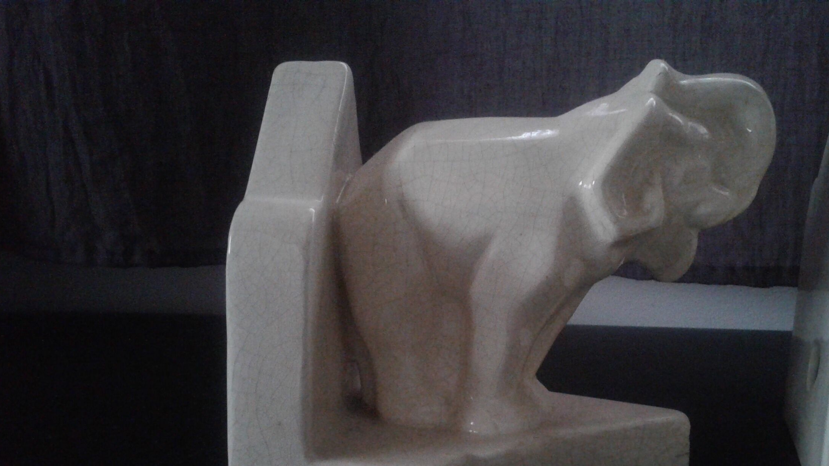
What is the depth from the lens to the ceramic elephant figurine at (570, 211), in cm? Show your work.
Edge pixels: (340, 197), (755, 194)
True span across the view: about 16.1 cm
Span in pixels = sqrt((755 - 340)^2 + (197 - 194)^2) = 415 px
Focal length: about 810 px
Distance from the camera = focal length * true span / span in pixels = 810 * 16.1 / 415 = 31.4 cm
